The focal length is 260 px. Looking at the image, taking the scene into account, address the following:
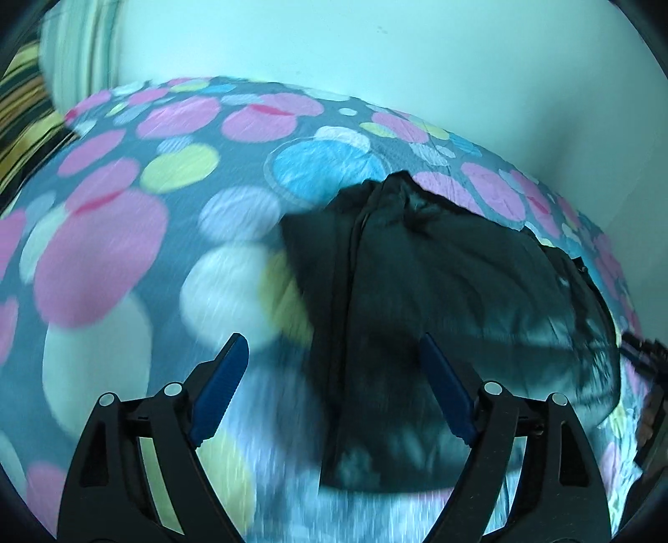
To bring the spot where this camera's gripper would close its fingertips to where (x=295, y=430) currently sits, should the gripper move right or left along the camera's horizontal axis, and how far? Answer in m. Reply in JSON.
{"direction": "left", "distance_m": 0.024}

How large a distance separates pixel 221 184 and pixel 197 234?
7.6 cm

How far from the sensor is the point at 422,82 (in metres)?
0.46

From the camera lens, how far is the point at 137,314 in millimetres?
146

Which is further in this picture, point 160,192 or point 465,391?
point 160,192

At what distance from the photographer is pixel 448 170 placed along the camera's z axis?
15.03 inches

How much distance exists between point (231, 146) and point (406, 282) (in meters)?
0.29

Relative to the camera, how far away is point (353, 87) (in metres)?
0.50

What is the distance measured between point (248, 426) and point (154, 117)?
0.49m

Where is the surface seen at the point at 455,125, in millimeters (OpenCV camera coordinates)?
(309, -367, 527)

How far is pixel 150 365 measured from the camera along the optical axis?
5.09 inches

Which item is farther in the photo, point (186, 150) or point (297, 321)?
point (186, 150)

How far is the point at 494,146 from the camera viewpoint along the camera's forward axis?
0.54 m

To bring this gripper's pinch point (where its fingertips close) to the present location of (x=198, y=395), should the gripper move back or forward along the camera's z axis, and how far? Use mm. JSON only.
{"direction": "back", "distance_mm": 66}

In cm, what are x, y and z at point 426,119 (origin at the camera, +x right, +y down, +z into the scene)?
(23.0, -37.2, 53.2)

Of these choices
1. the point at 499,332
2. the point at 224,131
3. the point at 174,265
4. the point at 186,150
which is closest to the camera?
the point at 499,332

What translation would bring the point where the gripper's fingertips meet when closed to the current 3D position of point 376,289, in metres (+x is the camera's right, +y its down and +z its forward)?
(0.024, -0.024, 0.009)

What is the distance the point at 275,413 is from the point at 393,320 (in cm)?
9.2

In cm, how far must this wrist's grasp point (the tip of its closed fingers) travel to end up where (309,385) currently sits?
5.0

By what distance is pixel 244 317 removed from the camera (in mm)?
171

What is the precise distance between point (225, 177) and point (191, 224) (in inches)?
3.10

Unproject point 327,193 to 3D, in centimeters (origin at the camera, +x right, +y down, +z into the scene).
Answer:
(-0.8, -8.3, 27.5)

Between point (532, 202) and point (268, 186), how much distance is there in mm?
549

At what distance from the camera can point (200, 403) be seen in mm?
63

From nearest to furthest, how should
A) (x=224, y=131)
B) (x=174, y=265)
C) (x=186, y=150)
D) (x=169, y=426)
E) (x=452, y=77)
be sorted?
(x=169, y=426) < (x=174, y=265) < (x=186, y=150) < (x=224, y=131) < (x=452, y=77)

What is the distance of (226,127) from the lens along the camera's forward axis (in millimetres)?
322

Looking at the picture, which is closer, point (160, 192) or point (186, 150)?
point (160, 192)
